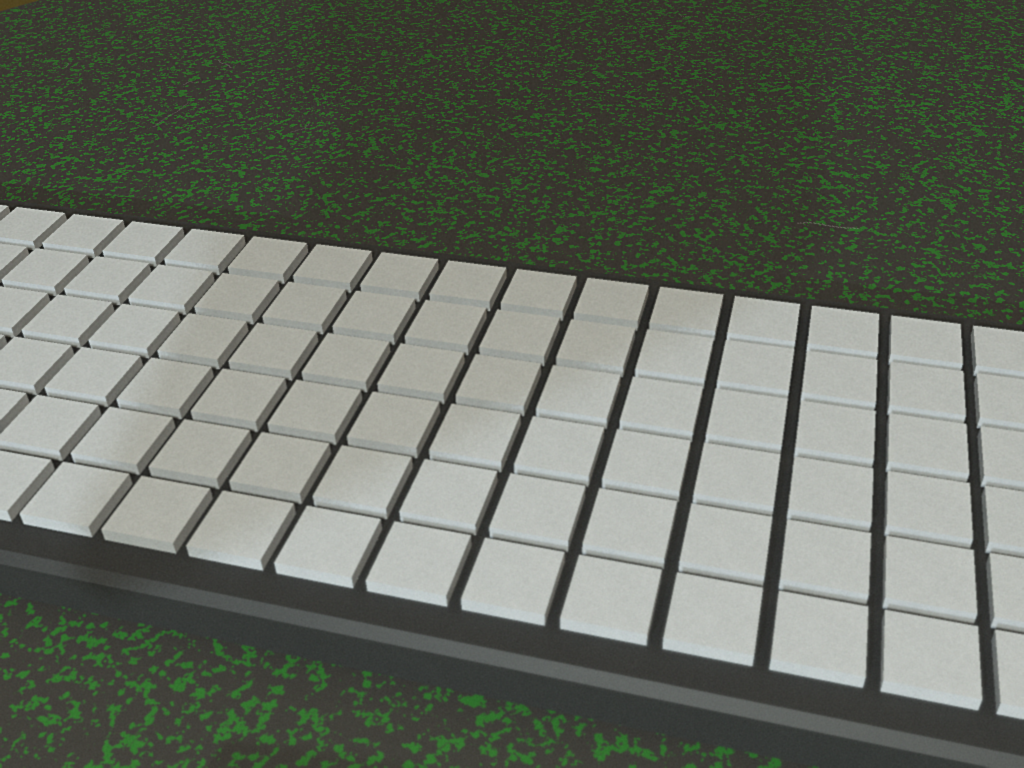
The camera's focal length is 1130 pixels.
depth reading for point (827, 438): 24 cm
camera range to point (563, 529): 22 cm
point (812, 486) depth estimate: 23 cm
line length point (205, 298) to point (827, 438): 16 cm
